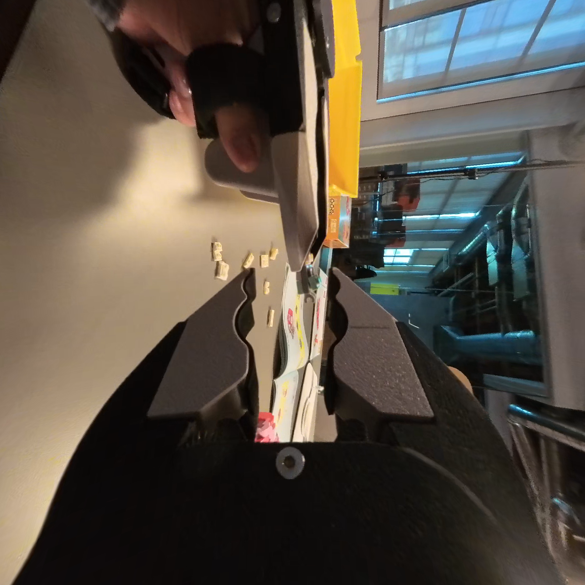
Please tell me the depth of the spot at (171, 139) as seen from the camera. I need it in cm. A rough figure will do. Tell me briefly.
The distance from the camera to the spot at (171, 139) is 18 centimetres.
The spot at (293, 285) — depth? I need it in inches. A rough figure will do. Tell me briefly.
The depth of the spot at (293, 285) is 18 inches.
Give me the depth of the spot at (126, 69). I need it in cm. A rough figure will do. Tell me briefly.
The distance between the lens and the spot at (126, 69) is 14 centimetres.
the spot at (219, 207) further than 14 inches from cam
no
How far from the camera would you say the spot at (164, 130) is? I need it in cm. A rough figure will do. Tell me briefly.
Relative to the camera, the spot at (164, 130) sits at a depth of 17 centimetres.
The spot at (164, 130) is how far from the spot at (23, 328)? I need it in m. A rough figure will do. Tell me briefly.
A string stretched from the spot at (23, 328) to the spot at (164, 130) would measure 0.15 metres.
